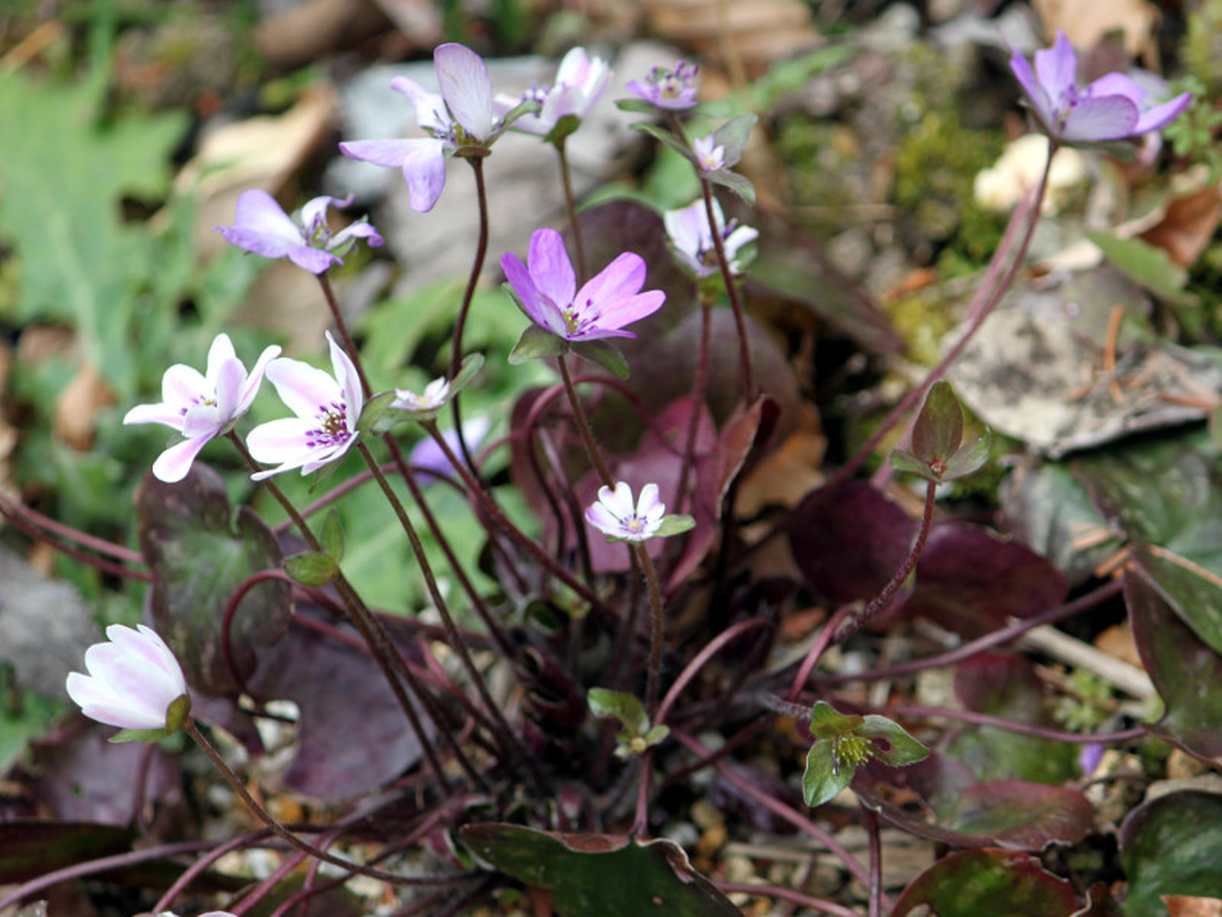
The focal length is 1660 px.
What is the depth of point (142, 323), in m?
0.405
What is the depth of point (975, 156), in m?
0.386
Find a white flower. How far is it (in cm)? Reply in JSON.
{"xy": [200, 404], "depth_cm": 24.5}
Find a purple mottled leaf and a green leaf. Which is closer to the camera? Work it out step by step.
Purple mottled leaf: at (975, 807), depth ≈ 27.1 cm
Green leaf: at (1146, 266), depth ≈ 32.5 cm
Compare the depths: 27.1 < 32.5
Closer: purple mottled leaf
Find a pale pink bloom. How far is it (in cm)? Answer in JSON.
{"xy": [439, 123], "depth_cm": 24.5}
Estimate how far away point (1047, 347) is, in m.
0.341
